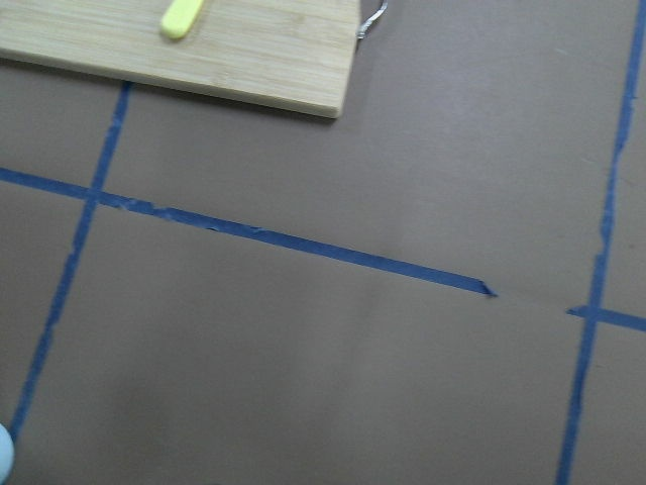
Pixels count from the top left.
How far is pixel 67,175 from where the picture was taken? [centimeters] Seen from the camera, pixel 67,175 lies at a depth of 36.8 centimeters.
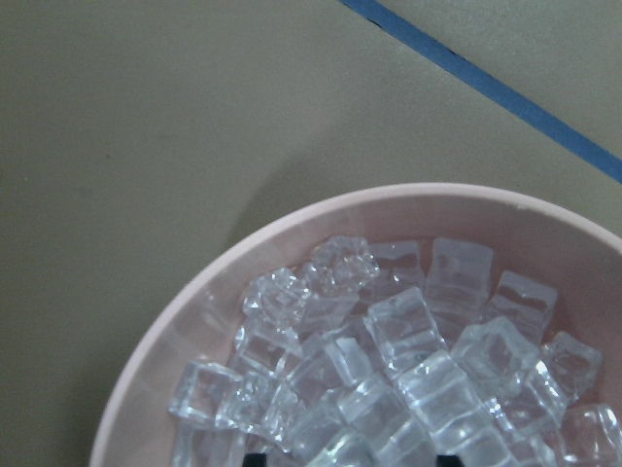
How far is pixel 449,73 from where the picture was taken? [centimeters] Seen from the camera, pixel 449,73 lies at a depth of 22.6 centimeters.
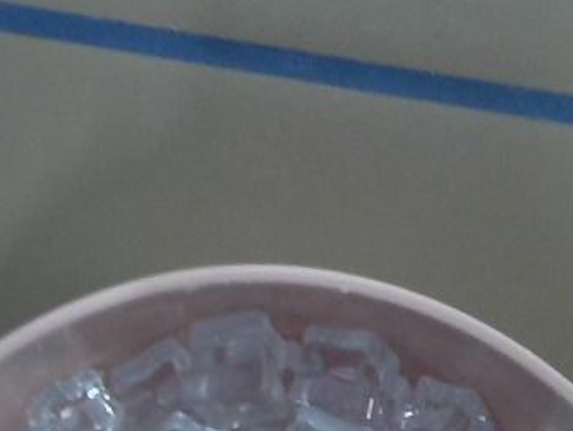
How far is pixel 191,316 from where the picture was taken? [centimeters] Seen from the camera, pixel 191,316 lies at a depth of 20.4 centimeters.
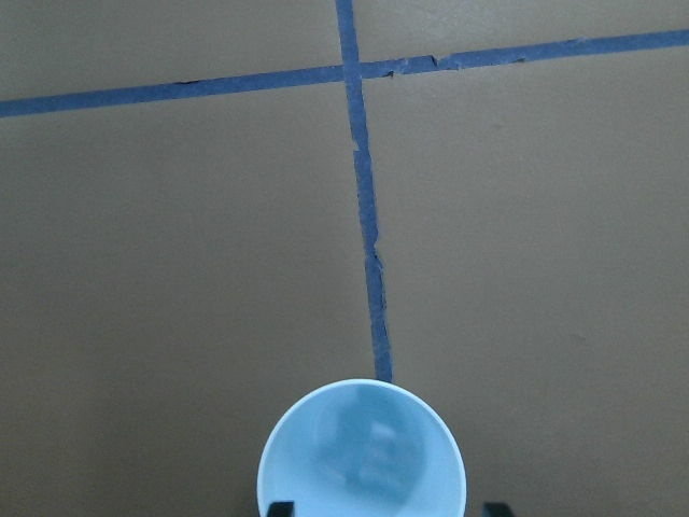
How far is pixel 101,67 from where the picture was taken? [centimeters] Seen from the camera, pixel 101,67 lies at a depth of 29.1 centimeters.
